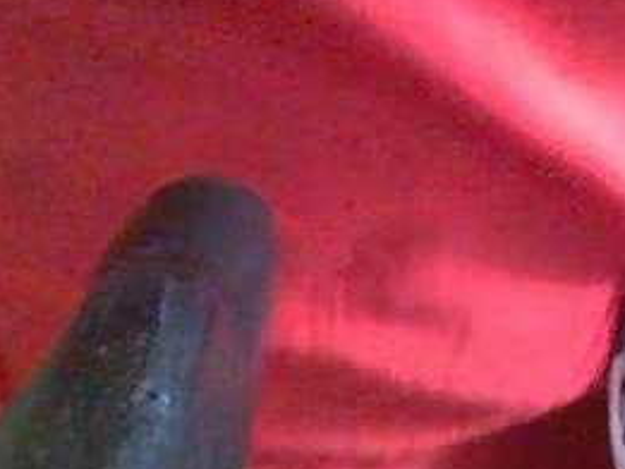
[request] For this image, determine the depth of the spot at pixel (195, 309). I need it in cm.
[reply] 7.3 centimetres
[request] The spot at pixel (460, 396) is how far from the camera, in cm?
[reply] 27.9 centimetres
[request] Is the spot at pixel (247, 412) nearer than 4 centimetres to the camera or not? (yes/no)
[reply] no
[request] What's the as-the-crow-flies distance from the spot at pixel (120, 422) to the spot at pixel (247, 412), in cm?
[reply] 2.5 centimetres
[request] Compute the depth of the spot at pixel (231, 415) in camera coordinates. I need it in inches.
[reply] 3.1 inches
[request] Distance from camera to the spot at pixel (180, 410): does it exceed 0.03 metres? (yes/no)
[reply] yes
